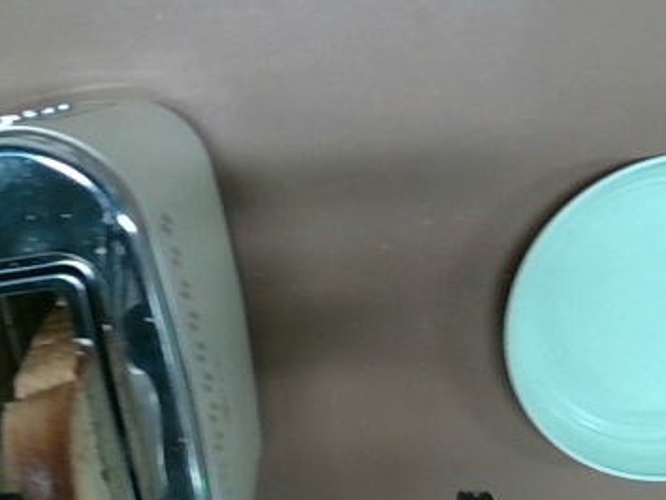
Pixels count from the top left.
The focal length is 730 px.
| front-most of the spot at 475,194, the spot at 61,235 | spot at 61,235 |
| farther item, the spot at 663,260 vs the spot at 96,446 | spot at 663,260 |
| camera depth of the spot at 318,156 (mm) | 410 |
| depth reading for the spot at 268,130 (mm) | 405 |
